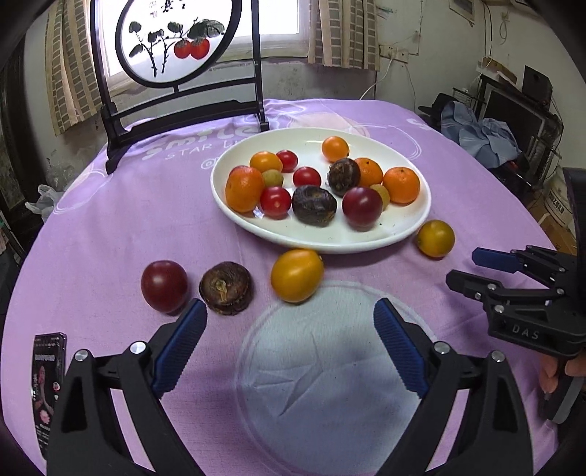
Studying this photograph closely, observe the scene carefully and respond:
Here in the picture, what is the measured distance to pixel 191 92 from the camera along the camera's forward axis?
1.149 ft

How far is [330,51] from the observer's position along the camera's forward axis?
2.044ft

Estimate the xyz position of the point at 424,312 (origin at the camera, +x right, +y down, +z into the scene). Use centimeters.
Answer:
(11.3, 6.0, 15.8)

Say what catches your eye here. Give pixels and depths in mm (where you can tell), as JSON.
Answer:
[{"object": "white oval plate", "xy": [410, 227], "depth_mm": 173}, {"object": "round painted panel", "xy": [175, 40]}, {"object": "dark red fruit", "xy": [163, 286], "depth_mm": 147}, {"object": "phone-like card", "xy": [47, 370]}, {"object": "brown wrinkled fruit", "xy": [226, 287], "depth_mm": 160}, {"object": "yellow-orange fruit", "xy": [296, 275], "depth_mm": 151}]

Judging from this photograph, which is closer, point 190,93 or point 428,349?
point 428,349

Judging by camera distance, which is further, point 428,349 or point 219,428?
point 219,428

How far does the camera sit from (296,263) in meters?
0.15

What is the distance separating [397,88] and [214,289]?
52.73 inches

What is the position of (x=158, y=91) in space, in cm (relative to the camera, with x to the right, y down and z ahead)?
(-61.3, -70.3, 74.8)

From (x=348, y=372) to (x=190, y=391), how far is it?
0.11 m

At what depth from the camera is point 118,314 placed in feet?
0.51

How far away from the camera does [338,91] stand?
0.94 meters

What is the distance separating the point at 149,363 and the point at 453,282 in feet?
0.68

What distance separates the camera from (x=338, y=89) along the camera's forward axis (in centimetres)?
93.3

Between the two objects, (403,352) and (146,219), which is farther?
(146,219)

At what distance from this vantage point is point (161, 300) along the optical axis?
144 millimetres

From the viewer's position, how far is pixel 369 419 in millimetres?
107

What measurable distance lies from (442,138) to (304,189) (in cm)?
43.8
